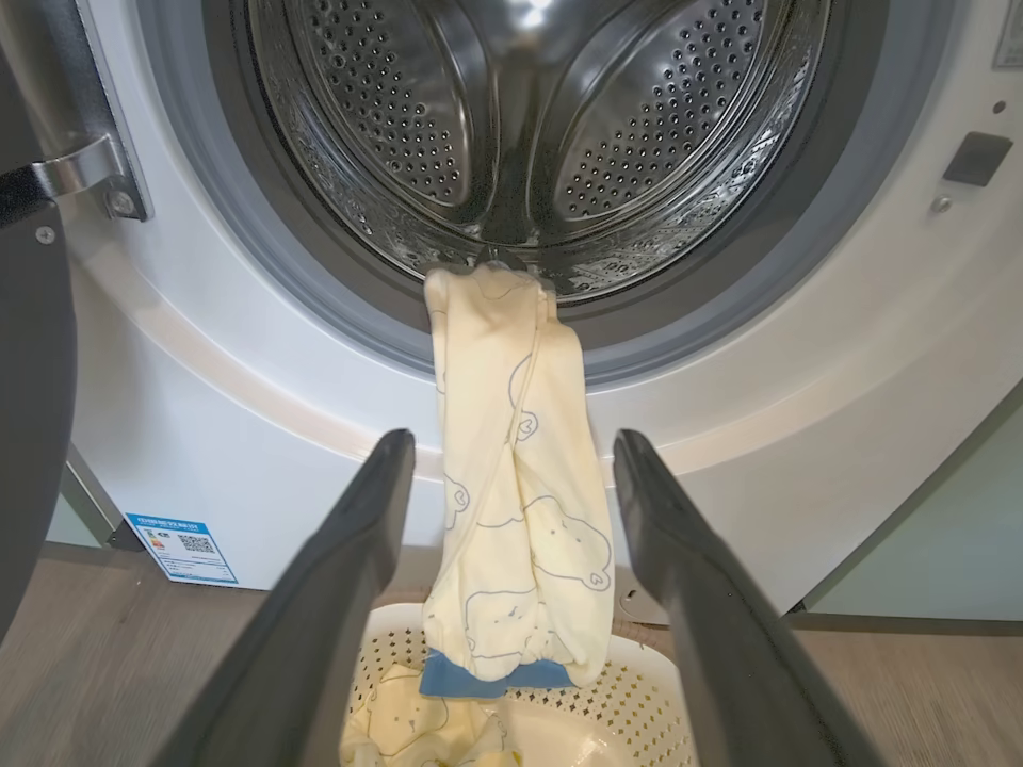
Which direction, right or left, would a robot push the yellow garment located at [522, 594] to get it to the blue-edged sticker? left
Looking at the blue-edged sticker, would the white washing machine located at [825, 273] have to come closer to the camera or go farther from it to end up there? farther
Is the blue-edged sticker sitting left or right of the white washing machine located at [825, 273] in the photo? left
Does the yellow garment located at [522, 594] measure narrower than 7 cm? no
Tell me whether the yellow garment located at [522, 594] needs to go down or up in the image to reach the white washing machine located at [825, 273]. up
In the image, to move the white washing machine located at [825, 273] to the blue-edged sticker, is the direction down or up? down
